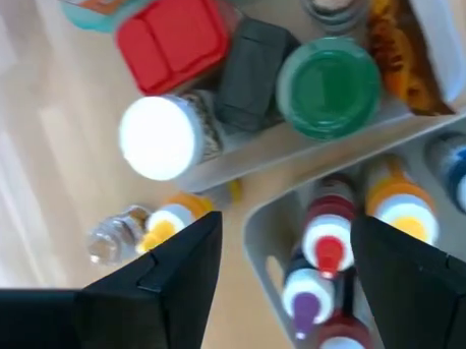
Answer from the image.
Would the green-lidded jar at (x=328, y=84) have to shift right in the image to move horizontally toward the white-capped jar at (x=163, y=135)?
no

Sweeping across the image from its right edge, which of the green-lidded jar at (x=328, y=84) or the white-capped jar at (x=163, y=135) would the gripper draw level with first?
the green-lidded jar

